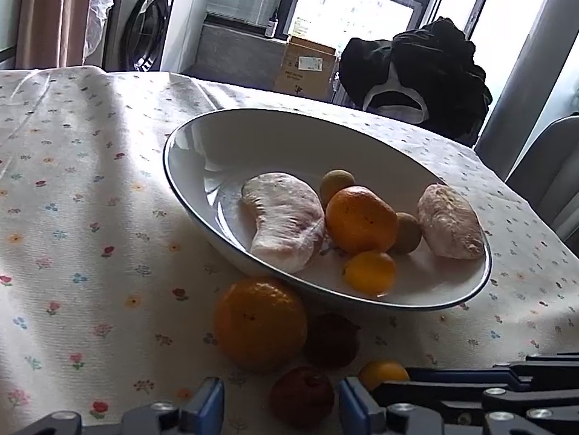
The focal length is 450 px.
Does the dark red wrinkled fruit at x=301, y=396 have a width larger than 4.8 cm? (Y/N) N
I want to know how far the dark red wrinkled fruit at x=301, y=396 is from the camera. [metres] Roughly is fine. Seen from the camera, the dark red wrinkled fruit at x=301, y=396 lies at a depth of 0.17 m.
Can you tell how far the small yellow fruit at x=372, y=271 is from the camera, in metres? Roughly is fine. In camera coordinates, the small yellow fruit at x=372, y=271 has a depth of 0.24 m.
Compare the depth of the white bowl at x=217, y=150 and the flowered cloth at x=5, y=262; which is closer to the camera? Between the white bowl at x=217, y=150 and the flowered cloth at x=5, y=262, the one closer to the camera is the flowered cloth.
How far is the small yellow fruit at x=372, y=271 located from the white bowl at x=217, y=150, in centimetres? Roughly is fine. The segment joining the small yellow fruit at x=372, y=271 and the white bowl at x=217, y=150 has a length of 13 cm.
